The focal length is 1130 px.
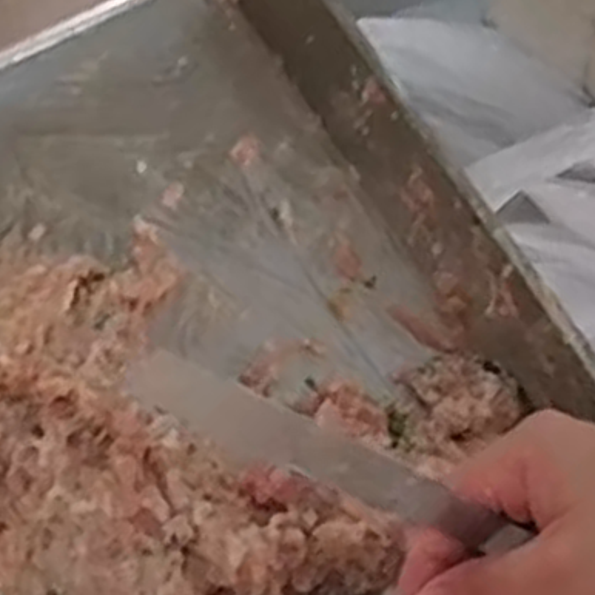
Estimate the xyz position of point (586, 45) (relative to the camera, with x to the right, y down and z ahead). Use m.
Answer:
(0.185, -0.161, 0.728)

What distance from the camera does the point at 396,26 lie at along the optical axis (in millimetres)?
731

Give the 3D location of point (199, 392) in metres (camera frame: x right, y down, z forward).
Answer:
(-0.032, 0.031, 0.373)

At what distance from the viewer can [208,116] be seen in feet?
2.499

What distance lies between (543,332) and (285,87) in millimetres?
257

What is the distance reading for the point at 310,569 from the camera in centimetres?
58.6

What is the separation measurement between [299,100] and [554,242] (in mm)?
195

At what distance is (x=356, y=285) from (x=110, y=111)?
20.9 cm

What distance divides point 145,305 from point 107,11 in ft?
0.761

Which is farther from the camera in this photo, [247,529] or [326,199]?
[326,199]

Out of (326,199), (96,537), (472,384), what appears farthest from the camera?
(326,199)

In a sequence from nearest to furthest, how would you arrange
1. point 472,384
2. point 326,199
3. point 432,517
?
point 432,517 < point 472,384 < point 326,199

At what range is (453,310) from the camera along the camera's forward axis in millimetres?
677

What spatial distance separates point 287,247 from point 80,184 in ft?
0.471

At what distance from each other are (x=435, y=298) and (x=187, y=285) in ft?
0.508

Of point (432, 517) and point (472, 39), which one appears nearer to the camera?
point (432, 517)

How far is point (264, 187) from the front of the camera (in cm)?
73.8

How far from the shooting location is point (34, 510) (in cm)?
58.9

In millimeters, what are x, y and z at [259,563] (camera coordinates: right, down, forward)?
(-19, 135, 566)

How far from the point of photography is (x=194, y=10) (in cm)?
79.7

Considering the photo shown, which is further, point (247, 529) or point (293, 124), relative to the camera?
point (293, 124)

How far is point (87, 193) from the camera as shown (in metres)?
0.741

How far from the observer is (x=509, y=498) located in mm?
406
